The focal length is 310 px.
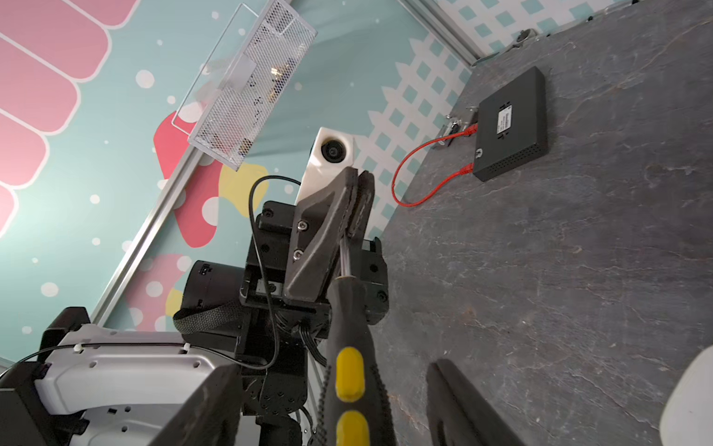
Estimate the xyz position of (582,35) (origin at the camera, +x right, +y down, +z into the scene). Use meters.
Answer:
(0.341, -0.268, 0.497)

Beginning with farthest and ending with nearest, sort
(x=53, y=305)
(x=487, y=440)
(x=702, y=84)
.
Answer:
(x=53, y=305) → (x=702, y=84) → (x=487, y=440)

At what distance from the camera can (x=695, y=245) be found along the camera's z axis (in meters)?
0.28

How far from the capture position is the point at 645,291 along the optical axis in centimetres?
29.2

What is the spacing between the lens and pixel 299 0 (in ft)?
2.00

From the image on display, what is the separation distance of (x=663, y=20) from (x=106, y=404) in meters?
0.72

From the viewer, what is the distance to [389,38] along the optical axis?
2.267 feet

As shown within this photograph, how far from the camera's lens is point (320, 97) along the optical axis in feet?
2.16

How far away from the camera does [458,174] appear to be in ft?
1.87

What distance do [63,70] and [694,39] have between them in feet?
2.90

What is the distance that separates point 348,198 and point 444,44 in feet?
2.34

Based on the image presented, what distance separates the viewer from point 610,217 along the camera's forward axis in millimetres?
342

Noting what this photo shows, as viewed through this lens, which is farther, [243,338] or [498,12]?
[498,12]

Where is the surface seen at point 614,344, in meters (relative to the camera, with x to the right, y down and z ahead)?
(0.219, 0.096, 0.292)

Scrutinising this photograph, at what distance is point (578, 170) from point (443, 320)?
24.1 centimetres

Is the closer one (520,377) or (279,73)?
(520,377)

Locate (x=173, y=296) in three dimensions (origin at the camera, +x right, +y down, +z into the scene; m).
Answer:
(-0.380, 0.140, 0.621)

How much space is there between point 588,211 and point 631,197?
38 millimetres

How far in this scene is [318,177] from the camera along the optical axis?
257mm

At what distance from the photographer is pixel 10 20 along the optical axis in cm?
45.5

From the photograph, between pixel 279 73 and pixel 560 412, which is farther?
pixel 279 73

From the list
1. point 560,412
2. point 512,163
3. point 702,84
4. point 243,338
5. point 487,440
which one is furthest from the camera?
point 512,163

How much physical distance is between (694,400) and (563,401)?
0.329 feet
